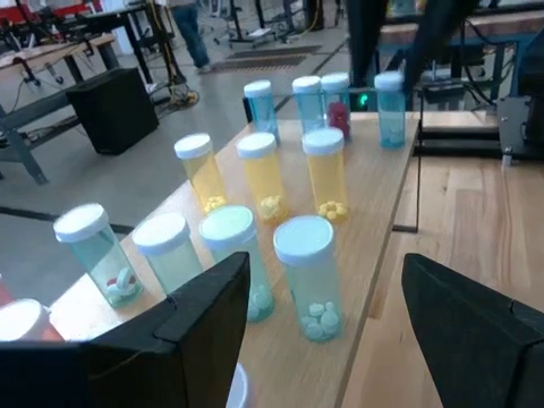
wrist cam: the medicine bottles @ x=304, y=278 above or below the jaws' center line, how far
down 26 mm
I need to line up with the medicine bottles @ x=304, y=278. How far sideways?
left 9 mm
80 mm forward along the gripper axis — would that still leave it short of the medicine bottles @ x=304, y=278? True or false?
false
